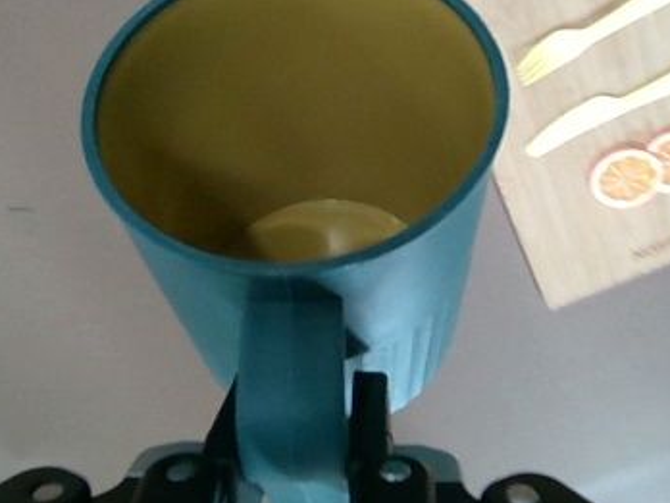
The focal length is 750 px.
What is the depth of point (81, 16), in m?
0.53
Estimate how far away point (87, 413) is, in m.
0.71
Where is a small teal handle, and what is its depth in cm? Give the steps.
Position in the image: (291, 369)
Edges: (237, 408), (345, 407)
Span in the image = sqrt((345 - 237)^2 + (408 - 407)^2) = 108 px
Actual span ≈ 1.8 cm
Distance = focal length * actual span / span in the image = 750 * 1.8 / 108 = 12.5 cm
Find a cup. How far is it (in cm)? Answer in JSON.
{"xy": [295, 118], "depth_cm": 20.7}
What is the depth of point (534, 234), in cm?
63.9
